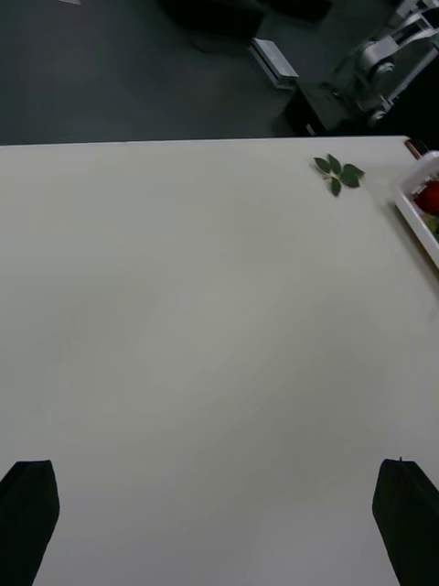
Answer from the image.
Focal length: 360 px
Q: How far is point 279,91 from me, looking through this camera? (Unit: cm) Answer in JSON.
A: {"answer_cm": 249.4}
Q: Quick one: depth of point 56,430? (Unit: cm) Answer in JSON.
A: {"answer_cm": 31.9}
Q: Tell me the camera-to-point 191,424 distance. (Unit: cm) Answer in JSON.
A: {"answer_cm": 37.3}
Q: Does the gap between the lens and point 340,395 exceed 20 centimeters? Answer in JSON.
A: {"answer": true}
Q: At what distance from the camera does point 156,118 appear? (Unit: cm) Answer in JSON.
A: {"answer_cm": 180.4}
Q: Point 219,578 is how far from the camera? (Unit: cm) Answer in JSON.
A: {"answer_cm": 31.8}
